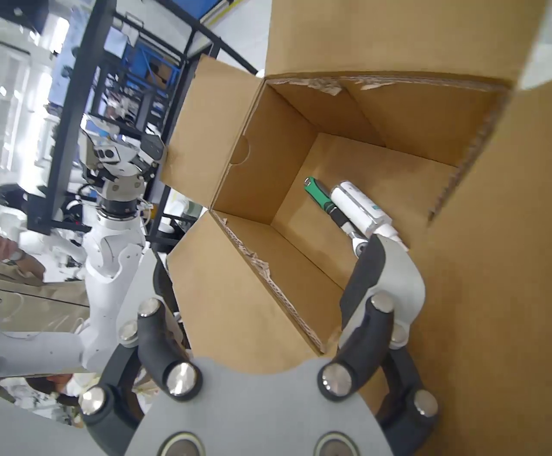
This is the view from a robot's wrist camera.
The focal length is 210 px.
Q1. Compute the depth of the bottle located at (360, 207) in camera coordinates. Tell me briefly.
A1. Looks like 30.2 cm.

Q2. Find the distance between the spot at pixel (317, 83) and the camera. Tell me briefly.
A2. Roughly 25.0 cm from the viewpoint.

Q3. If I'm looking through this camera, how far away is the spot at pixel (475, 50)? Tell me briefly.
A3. Close to 12.6 cm.

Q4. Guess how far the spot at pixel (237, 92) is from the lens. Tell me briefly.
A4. 33.7 cm, roughly.

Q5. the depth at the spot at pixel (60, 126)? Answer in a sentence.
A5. I'd estimate 54.9 cm.

